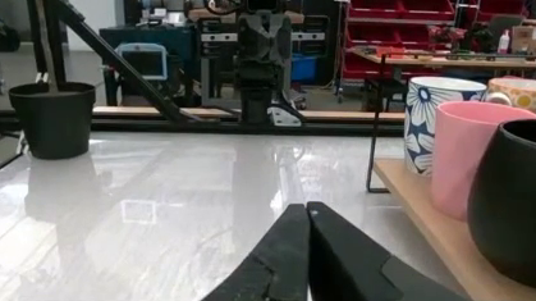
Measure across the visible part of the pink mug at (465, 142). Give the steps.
Physical size ≈ 10.5 cm
Endpoints: (431, 189), (495, 103)
Size in pixels = sqrt((495 - 431)^2 + (189 - 103)^2) = 107 px
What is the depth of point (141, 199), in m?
0.503
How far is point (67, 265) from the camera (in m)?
0.377
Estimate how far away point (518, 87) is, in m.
0.450
